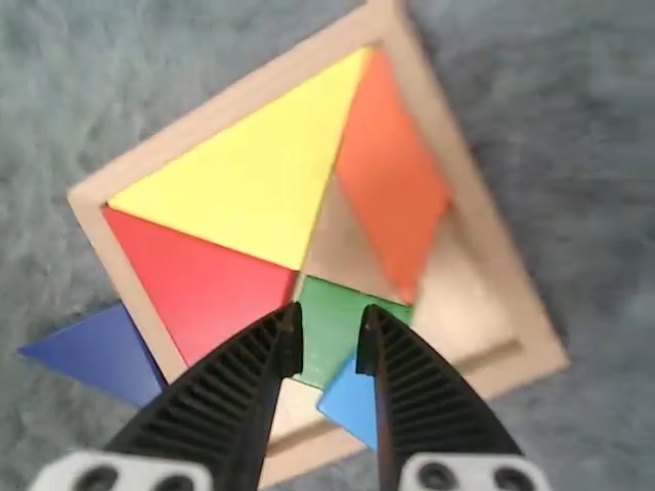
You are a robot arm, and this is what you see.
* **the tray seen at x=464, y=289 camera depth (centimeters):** 15.2
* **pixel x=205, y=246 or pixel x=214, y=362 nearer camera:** pixel x=214, y=362
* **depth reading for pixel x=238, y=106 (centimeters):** 15.4
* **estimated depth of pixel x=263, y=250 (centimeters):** 15.7
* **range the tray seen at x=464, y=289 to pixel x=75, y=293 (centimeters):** 14.7
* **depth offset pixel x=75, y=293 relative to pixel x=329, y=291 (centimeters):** 2.8
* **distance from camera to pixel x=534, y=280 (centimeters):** 14.7
